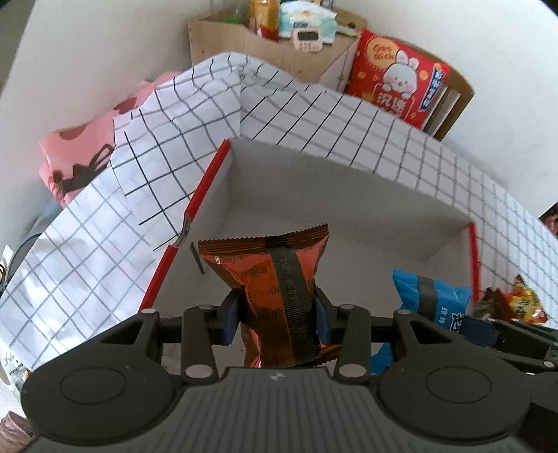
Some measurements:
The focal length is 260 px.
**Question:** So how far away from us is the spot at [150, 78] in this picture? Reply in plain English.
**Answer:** That's 46.8 cm.

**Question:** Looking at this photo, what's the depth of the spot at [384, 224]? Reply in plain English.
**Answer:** I'd say 27.8 cm.

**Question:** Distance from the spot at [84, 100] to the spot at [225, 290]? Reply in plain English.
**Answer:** I'd say 44.1 cm.

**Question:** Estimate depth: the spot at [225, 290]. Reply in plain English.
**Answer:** 27.6 cm or so.

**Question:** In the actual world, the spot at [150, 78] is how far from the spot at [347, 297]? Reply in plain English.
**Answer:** Estimated: 59.1 cm.

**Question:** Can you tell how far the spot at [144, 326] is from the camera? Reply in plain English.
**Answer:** Roughly 7.8 cm.

